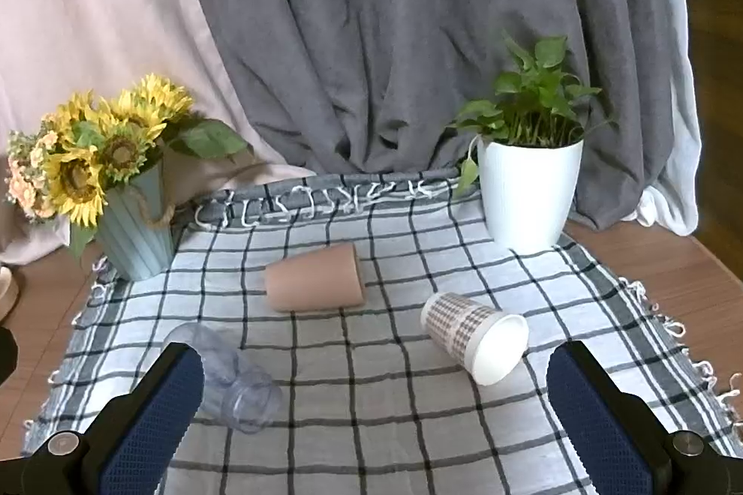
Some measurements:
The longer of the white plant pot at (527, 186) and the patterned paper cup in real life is the white plant pot.
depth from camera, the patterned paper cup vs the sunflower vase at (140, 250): closer
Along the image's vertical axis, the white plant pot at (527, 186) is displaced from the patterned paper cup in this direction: up.
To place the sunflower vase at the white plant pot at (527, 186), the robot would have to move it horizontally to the right in the image.
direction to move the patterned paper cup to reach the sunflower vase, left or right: left
